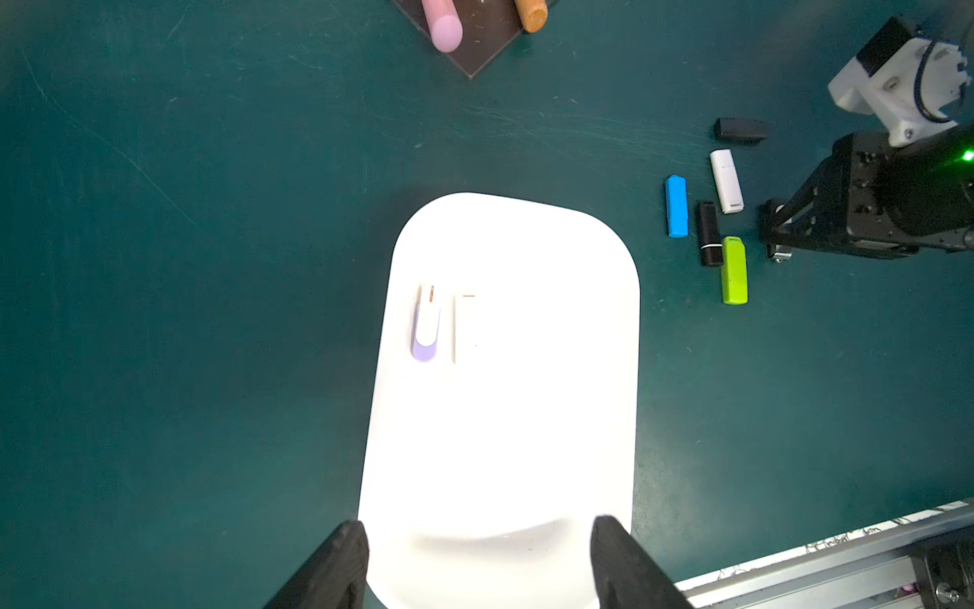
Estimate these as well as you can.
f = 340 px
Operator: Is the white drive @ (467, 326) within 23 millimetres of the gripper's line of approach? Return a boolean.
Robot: false
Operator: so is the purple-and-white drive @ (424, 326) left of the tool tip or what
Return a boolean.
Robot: true
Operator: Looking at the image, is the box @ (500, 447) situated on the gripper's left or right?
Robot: right
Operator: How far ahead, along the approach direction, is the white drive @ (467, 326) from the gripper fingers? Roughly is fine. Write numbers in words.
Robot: one hundred seventy-seven millimetres
